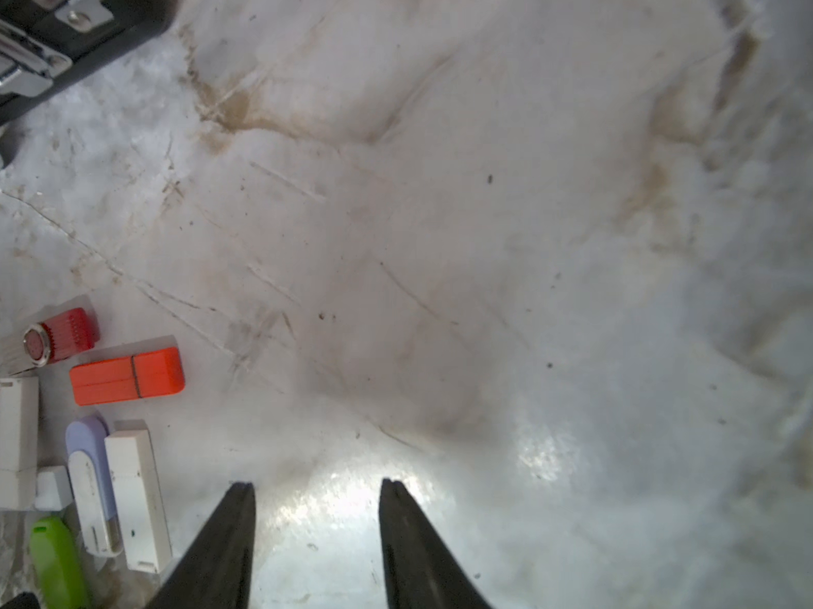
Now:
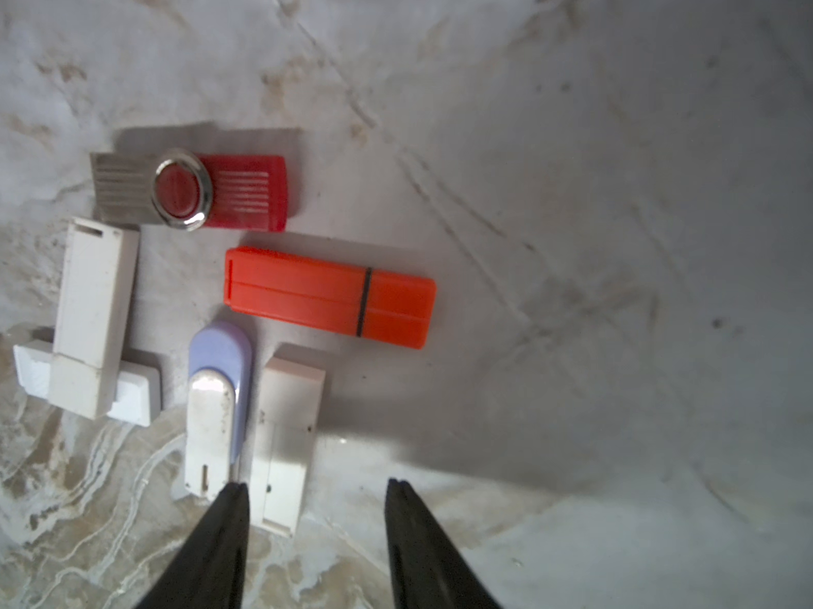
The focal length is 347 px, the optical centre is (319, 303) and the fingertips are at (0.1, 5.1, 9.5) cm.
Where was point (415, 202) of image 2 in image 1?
[153, 306]
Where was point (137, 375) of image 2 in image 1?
[49, 472]
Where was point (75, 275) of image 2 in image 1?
[1, 414]
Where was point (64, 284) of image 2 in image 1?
out of view
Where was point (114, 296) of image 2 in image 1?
[22, 420]
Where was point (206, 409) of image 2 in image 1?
[80, 480]
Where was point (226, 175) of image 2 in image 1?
[55, 327]
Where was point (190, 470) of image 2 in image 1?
[85, 534]
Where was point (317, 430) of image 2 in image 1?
[147, 474]
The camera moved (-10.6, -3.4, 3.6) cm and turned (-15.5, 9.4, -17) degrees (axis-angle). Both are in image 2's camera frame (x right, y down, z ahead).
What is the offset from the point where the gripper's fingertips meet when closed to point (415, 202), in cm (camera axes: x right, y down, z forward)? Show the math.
Match in image 1: (153, 306)
Lens distortion: small
Corrected for the turn = (153, 306) rotated by (15.5, -9.4, 17) degrees = (87, 139)
Parallax in x = 87 - 415 = -328 px
Pixels from centre = 87 - 319 = -232 px
Depth = (focal length * move right - pixels from centre * move ahead) / parallax = (347 * (-10.6) - (-232) * 3.6) / (-328) = (-3678.2 - (-835.2)) / (-328) = -2843 / (-328) = 8.7 cm
Right of the camera = (x - centre x) * depth / focal length = (415 - 319) * 8.7 / 347 = 2.4 cm
Down from the camera = (y - centre y) * depth / focal length = (202 - 303) * 8.7 / 347 = -2.5 cm
From the fingertips = (right, down, depth) - fingertips = (2.4, -2.5, 8.7) - (0.1, 5.1, 9.5) = (2.3, -7.6, -0.8) cm
Between the fingers? no
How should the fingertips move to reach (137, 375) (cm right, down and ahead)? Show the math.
Match in image 1: (49, 472)
Lens distortion: small
Corrected for the turn = (49, 472) rotated by (15.5, -9.4, 17) degrees = (-63, 286)
Parallax in x = -63 - 137 = -200 px
Pixels from centre = -63 - 319 = -382 px
Depth = (focal length * move right - pixels from centre * move ahead) / parallax = (347 * (-10.6) - (-382) * 3.6) / (-200) = (-3678.2 - (-1375.2)) / (-200) = -2303 / (-200) = 11.5 cm
Right of the camera ~ -6.0 cm
Down from the camera ~ 2.2 cm
From the fingertips = (right, down, depth) - fingertips = (-6.0, 2.2, 11.5) - (0.1, 5.1, 9.5) = (-6.1, -2.9, 2.0) cm
Between the fingers? no
